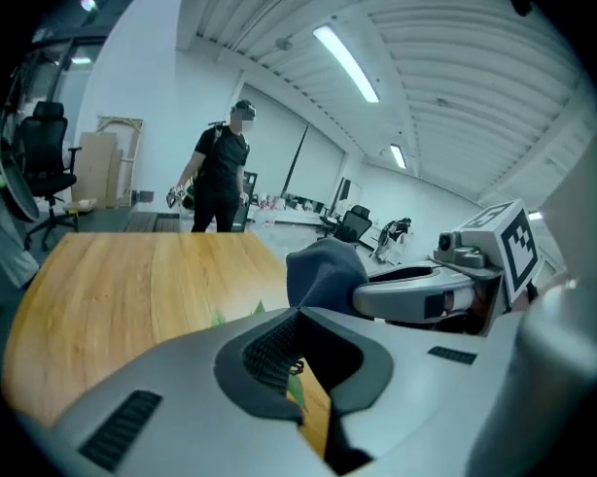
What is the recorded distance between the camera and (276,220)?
366.7 cm

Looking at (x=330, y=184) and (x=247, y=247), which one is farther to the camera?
(x=330, y=184)

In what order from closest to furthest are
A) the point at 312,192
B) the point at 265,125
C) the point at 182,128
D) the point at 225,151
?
1. the point at 225,151
2. the point at 182,128
3. the point at 265,125
4. the point at 312,192

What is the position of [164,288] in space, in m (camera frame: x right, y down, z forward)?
(-0.416, 0.156, 0.352)

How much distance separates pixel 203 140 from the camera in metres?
0.997

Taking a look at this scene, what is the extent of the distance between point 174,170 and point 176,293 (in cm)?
259.7

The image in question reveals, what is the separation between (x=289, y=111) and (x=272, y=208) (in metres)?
2.330

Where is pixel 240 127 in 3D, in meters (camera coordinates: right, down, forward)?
(-0.507, -0.972, 1.057)

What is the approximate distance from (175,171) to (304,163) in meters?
3.004

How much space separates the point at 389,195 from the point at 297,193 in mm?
3145

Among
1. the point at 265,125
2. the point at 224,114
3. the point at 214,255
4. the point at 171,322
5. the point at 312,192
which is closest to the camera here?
the point at 171,322

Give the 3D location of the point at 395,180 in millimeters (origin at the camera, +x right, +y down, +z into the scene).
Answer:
(3285, -1980, 4276)

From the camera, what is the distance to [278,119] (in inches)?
104.97

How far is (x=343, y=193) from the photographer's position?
4.629 metres

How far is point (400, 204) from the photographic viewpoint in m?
4.187

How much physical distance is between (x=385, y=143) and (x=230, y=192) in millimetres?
4100

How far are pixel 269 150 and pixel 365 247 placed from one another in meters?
3.885

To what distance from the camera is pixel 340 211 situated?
14.496 feet

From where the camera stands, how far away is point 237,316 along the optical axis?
1.263 feet

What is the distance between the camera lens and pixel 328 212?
14.920 ft

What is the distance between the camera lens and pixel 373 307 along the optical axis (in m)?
0.101

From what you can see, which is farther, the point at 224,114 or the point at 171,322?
the point at 224,114

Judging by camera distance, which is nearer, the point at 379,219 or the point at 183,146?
the point at 183,146
